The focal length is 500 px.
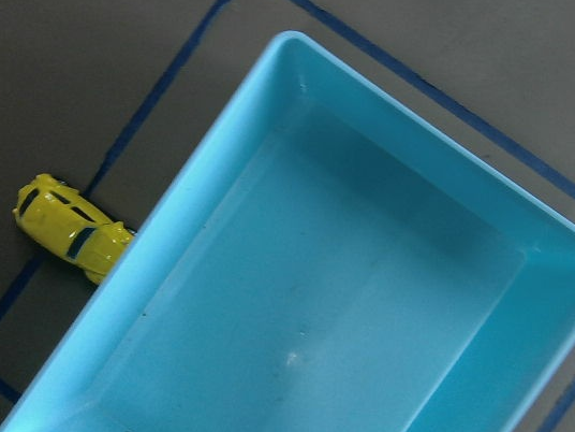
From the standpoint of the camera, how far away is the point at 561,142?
1.266 feet

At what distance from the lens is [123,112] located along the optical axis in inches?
16.28

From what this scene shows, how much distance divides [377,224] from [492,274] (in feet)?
0.327

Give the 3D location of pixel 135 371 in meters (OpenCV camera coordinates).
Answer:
(-0.122, 0.125, 0.408)

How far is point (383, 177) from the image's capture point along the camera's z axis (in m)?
0.393

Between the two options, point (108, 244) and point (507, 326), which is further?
point (108, 244)

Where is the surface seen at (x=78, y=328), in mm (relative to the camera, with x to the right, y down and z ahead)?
(-126, 68, 306)

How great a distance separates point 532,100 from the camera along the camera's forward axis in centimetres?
38.8

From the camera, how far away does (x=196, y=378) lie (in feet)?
1.325

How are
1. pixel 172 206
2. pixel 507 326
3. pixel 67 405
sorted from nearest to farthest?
pixel 172 206 < pixel 507 326 < pixel 67 405

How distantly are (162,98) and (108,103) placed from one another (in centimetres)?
4.5

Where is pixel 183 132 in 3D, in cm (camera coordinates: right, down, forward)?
(-8.4, -6.8, 40.9)

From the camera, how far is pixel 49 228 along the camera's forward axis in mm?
380

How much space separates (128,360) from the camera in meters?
0.409

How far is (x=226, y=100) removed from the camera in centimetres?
40.7

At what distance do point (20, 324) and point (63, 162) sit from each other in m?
0.137

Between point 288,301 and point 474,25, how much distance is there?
26.9cm

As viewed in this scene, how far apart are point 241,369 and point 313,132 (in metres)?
0.198

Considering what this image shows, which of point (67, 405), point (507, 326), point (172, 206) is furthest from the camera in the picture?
point (67, 405)

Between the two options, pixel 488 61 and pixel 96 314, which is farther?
pixel 488 61

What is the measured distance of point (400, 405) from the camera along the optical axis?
0.391 metres

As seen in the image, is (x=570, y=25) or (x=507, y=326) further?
(x=570, y=25)

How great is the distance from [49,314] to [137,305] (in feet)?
0.278
